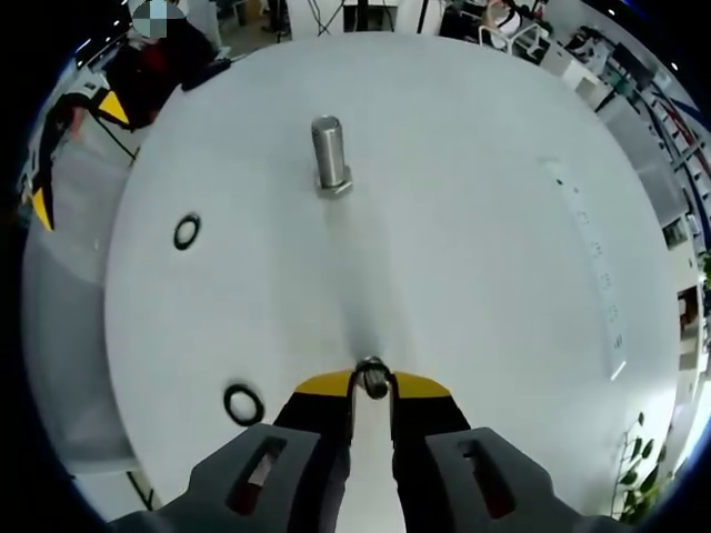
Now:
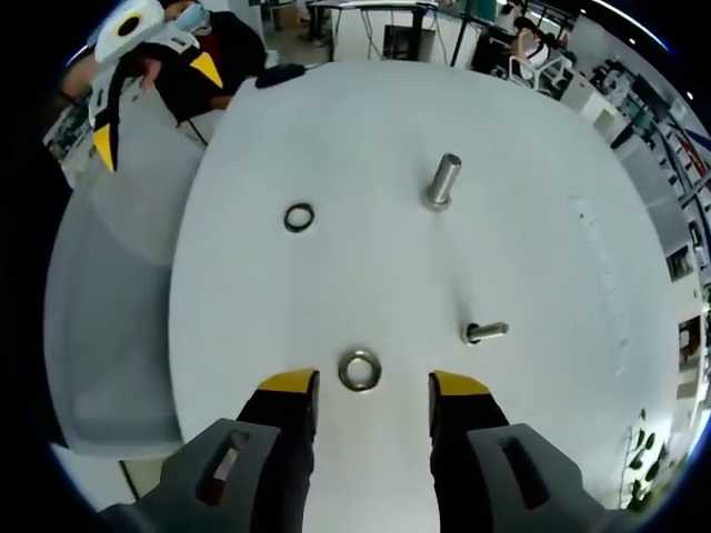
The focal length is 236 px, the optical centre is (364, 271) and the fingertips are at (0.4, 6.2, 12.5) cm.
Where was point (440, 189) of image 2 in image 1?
[330, 167]
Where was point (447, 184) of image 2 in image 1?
[333, 159]
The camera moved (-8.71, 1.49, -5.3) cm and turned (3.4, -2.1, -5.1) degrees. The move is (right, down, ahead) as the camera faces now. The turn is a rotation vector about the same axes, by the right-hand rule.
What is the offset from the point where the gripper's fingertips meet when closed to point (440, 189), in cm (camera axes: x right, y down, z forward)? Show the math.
In image 1: (330, 167)
Lens distortion: too large to triangulate
Depth ≈ 21.1 cm
Right of the camera ≈ 7.4 cm
Down from the camera ≈ -8.0 cm
Offset = (right, down, depth) - fingertips = (7.4, -8.0, 21.1) - (0.4, 6.2, 12.5) = (7.0, -14.2, 8.6) cm
Would closing now pinch that exact spot? no
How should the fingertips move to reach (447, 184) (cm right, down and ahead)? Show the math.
In image 1: (333, 159)
Lens distortion: too large to triangulate
Depth ≈ 20.3 cm
Right of the camera ≈ 7.8 cm
Down from the camera ≈ -8.2 cm
Offset = (right, down, depth) - fingertips = (7.8, -8.2, 20.3) - (0.4, 6.2, 12.5) = (7.4, -14.4, 7.8) cm
Would closing now pinch that exact spot? no
